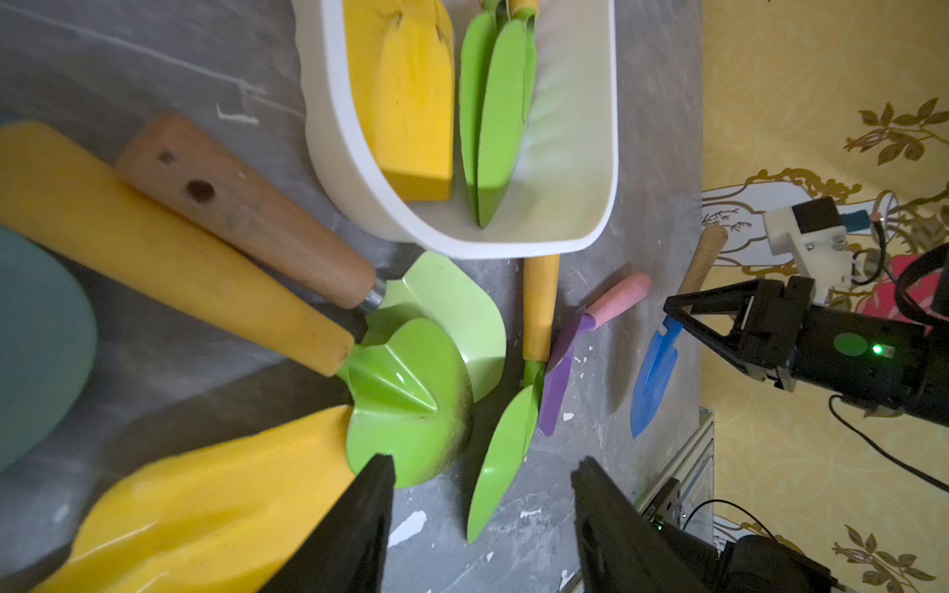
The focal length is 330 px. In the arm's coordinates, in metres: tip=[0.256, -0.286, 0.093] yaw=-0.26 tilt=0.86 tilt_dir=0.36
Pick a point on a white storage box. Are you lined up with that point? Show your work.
White storage box: pixel (555, 208)
Going straight down, the gripper lands at: (382, 417)
Gap right in the picture ≈ 0.114 m
Gap up in the picture ≈ 0.096 m
Picture right, in the arm's axes = (cos(yaw), sin(yaw)) = (cos(-0.26), sin(-0.26)) = (0.966, -0.257)
Picture up, in the arm's axes = (-sin(yaw), cos(yaw)) = (0.257, 0.966)
Move = gap right * picture right + gap up * picture up = 0.114 * (0.966, -0.257) + 0.096 * (0.257, 0.966) = (0.135, 0.063) m
New position = tip + move = (0.256, -0.286) + (0.135, 0.063) = (0.391, -0.223) m
Distance to move = sqrt(0.135^2 + 0.063^2) = 0.149 m
Lined up (within 0.02 m)? 0.149 >= 0.02, so no
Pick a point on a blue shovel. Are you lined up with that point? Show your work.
Blue shovel: pixel (660, 359)
Going straight down, the gripper lands at: (382, 417)
Gap right in the picture ≈ 0.311 m
Gap up in the picture ≈ -0.024 m (measured parallel to the ground, though from here the point appears above the landing spot)
Picture right, in the arm's axes = (cos(yaw), sin(yaw)) = (cos(-0.26), sin(-0.26)) = (0.966, -0.257)
Picture up, in the arm's axes = (-sin(yaw), cos(yaw)) = (0.257, 0.966)
Move = gap right * picture right + gap up * picture up = 0.311 * (0.966, -0.257) + (-0.024) * (0.257, 0.966) = (0.294, -0.103) m
New position = tip + move = (0.256, -0.286) + (0.294, -0.103) = (0.550, -0.389) m
Distance to move = sqrt(0.294^2 + (-0.103)^2) = 0.312 m
Lined up (within 0.02 m)? 0.312 >= 0.02, so no
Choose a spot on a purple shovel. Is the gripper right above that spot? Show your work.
Purple shovel: pixel (630, 291)
Going straight down, the gripper lands at: (382, 417)
Gap right in the picture ≈ 0.255 m
Gap up in the picture ≈ 0.044 m
Picture right, in the arm's axes = (cos(yaw), sin(yaw)) = (cos(-0.26), sin(-0.26)) = (0.966, -0.257)
Picture up, in the arm's axes = (-sin(yaw), cos(yaw)) = (0.257, 0.966)
Move = gap right * picture right + gap up * picture up = 0.255 * (0.966, -0.257) + 0.044 * (0.257, 0.966) = (0.258, -0.023) m
New position = tip + move = (0.256, -0.286) + (0.258, -0.023) = (0.514, -0.309) m
Distance to move = sqrt(0.258^2 + (-0.023)^2) = 0.259 m
Lined up (within 0.02 m)? 0.259 >= 0.02, so no
